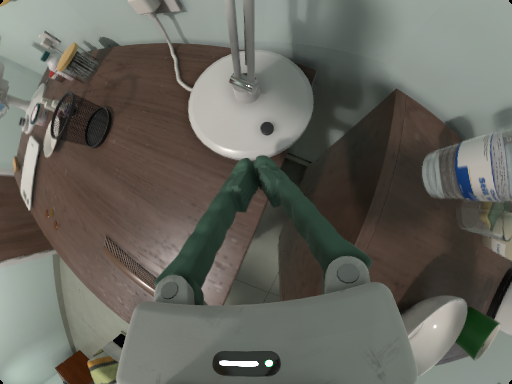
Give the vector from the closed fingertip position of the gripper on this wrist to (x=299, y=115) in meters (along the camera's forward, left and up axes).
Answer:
(0.040, -0.053, 0.074)

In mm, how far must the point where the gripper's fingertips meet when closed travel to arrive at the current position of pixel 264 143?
59

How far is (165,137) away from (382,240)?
32.0cm

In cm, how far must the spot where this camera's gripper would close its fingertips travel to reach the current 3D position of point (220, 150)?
7.5

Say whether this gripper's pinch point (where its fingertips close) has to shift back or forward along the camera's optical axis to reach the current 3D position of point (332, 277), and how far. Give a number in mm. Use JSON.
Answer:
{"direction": "back", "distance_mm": 111}

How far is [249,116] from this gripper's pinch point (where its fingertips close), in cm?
8.5

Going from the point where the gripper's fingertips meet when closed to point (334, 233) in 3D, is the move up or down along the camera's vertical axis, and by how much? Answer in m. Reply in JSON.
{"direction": "down", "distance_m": 0.039}

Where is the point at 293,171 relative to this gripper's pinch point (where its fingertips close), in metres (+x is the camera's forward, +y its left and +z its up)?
(0.808, -0.196, 0.089)

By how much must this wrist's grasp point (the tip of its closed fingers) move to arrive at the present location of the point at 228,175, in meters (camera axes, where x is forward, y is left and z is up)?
(0.067, 0.035, 0.002)

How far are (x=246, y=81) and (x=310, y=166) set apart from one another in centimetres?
69.4

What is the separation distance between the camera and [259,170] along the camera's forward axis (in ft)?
0.50

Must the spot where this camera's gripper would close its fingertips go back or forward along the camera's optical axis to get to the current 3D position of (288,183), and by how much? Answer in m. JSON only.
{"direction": "back", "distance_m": 0.045}

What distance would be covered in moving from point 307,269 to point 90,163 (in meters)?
0.46

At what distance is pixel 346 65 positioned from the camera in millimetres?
206

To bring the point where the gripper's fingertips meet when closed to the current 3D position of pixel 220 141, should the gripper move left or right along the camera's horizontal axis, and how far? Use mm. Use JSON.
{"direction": "left", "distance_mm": 44}

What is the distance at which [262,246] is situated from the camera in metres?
1.00

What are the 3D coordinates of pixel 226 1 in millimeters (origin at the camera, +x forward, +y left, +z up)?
(92, 22, 145)

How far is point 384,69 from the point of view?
0.17 meters

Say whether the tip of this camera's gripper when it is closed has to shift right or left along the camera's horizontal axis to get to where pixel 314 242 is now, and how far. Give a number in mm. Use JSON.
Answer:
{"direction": "right", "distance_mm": 30}

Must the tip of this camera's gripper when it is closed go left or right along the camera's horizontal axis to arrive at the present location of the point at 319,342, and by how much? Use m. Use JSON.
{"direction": "right", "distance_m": 0.017}
